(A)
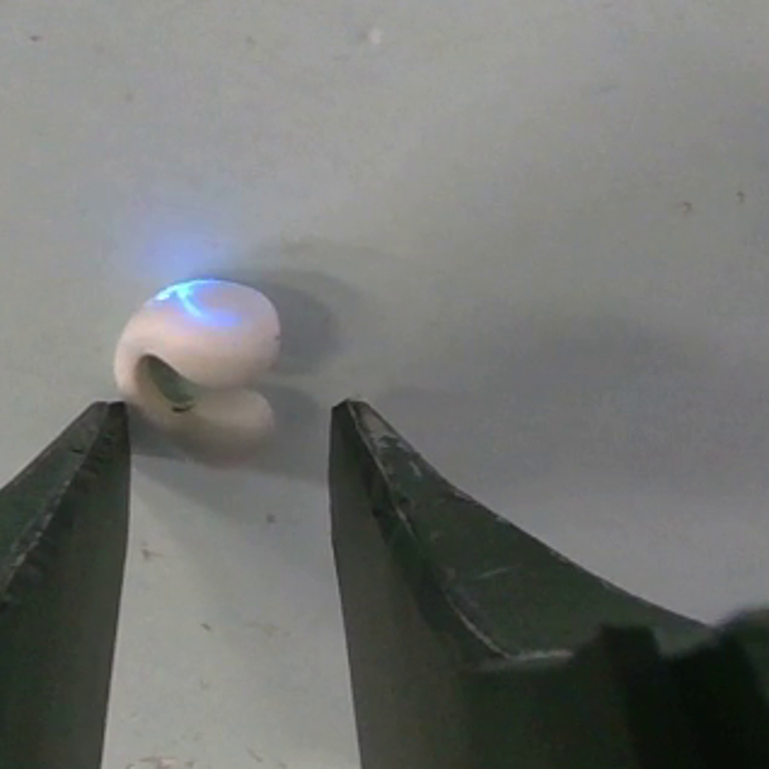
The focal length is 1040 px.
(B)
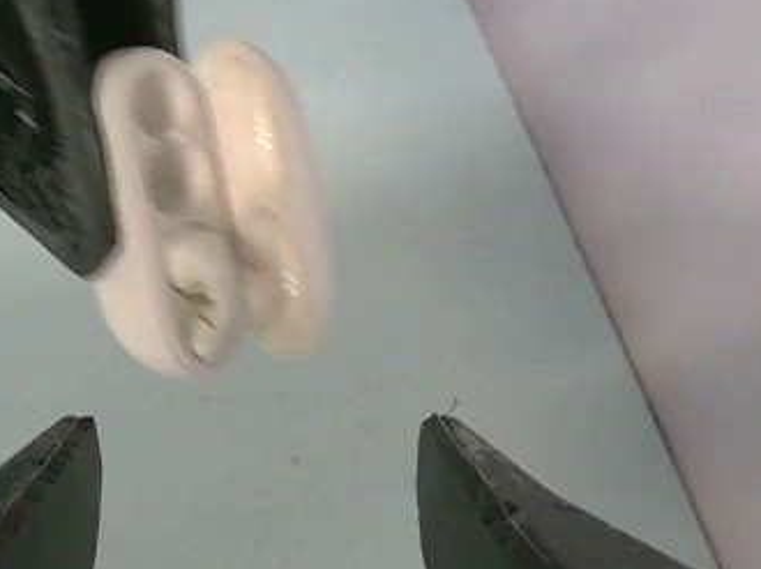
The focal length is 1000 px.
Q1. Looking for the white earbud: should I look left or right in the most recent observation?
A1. left

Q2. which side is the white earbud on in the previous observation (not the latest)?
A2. left

